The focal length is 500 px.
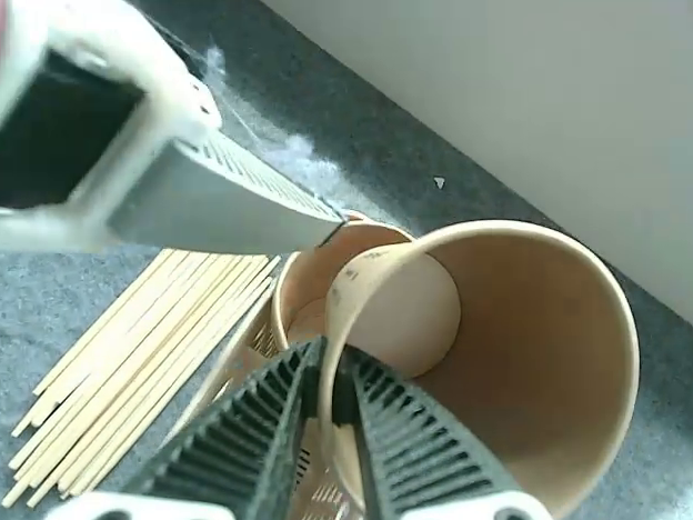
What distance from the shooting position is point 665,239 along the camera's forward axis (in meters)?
0.391

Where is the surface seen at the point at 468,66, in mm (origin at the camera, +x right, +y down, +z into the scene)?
(93, -149, 384)

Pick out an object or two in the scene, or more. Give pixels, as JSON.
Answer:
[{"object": "paper cup", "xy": [516, 363]}]

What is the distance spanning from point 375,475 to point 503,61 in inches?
13.79

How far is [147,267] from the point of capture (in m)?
0.386

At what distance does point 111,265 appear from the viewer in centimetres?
38.2

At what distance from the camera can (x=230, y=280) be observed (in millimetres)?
389

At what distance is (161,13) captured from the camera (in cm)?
53.2

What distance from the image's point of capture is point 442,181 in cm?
48.6

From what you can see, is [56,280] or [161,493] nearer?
[161,493]

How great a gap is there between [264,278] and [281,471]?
0.313 meters

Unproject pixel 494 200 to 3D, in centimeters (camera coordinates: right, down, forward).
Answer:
(14.1, -5.7, 47.5)

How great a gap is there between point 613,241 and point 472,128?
15.3cm

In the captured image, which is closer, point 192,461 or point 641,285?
point 192,461

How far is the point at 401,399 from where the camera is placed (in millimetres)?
103

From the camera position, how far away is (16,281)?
1.189 ft

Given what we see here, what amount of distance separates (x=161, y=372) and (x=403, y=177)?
0.275 meters

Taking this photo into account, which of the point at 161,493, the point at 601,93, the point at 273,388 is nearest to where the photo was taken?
the point at 161,493
